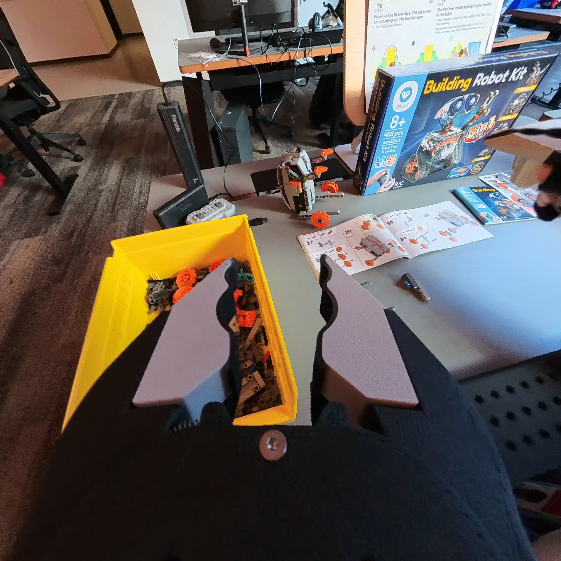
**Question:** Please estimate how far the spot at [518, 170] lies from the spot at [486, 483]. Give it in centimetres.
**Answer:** Estimated: 38.6 cm.

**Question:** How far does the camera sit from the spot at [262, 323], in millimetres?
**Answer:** Somewhere near 368 mm.

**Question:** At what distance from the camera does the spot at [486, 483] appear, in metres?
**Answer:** Approximately 0.048 m.

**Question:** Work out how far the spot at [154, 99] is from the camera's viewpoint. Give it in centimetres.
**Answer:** Looks like 330.7 cm.

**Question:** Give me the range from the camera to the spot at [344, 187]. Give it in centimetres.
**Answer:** It's about 59.7 cm away.

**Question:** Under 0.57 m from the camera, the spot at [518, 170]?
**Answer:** yes

